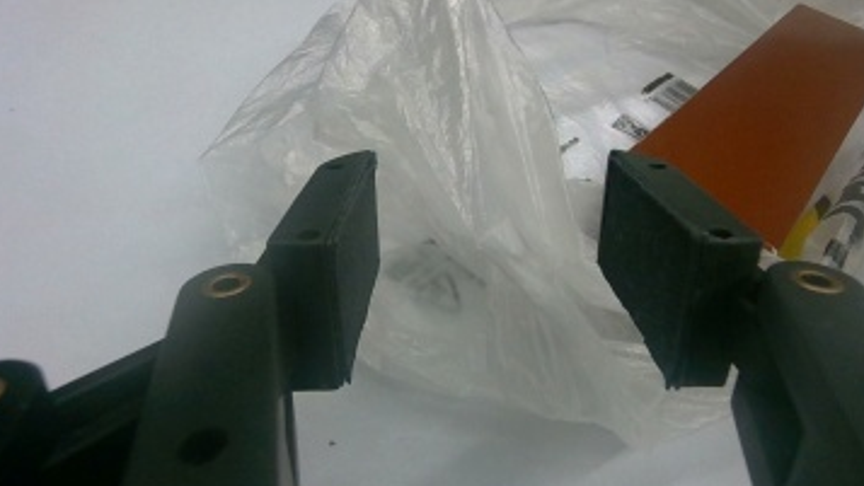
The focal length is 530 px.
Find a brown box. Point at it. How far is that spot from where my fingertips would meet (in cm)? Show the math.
Where the fingertips would meet: at (480, 185), depth ≈ 10.8 cm
Brown box: at (780, 124), depth ≈ 17.8 cm
Ahead = object depth - fingertip depth = 17.8 - 10.8 = 7.0 cm
Right of the fingertips ≈ 10.5 cm
Down from the fingertips ≈ -2.4 cm
Total distance = √(ahead² + right² + down²) = √(7.0² + 10.5² + (-2.4)²) = 12.8 cm
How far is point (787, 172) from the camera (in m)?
0.16
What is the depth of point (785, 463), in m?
0.06
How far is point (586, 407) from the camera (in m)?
0.12
